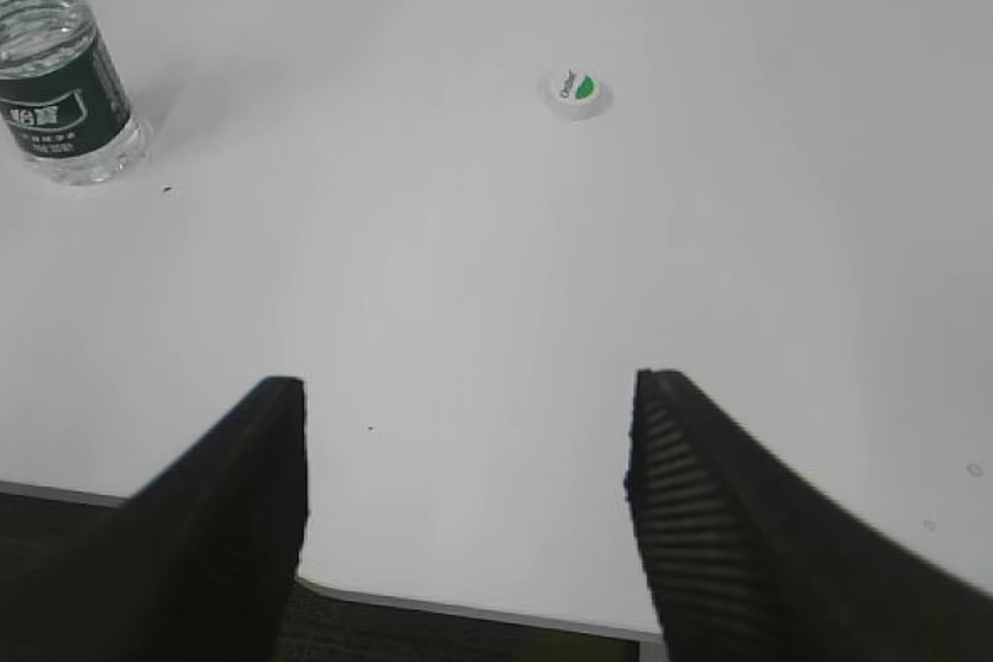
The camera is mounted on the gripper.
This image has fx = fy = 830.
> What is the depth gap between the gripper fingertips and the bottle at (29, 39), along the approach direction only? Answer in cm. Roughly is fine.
28
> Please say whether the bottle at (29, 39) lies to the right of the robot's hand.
no
